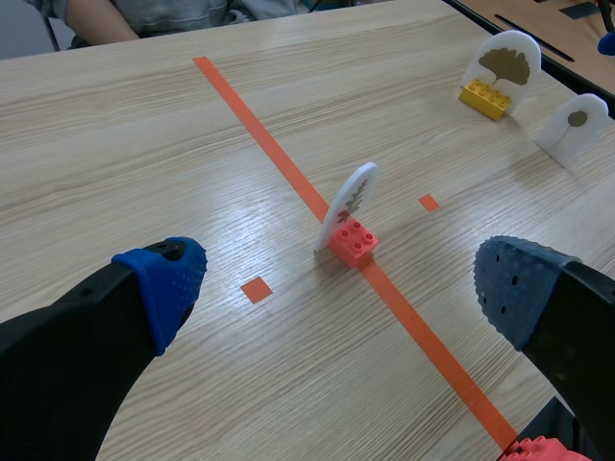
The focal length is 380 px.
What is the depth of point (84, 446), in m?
0.074
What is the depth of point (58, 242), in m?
0.312
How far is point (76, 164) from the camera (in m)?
0.360
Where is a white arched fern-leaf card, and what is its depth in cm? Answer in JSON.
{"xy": [350, 203], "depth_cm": 31.5}
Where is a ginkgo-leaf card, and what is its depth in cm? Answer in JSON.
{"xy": [503, 60], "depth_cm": 51.3}
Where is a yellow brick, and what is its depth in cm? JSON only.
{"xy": [484, 97], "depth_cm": 52.8}
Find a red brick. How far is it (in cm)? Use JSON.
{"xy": [353, 241], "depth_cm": 34.3}
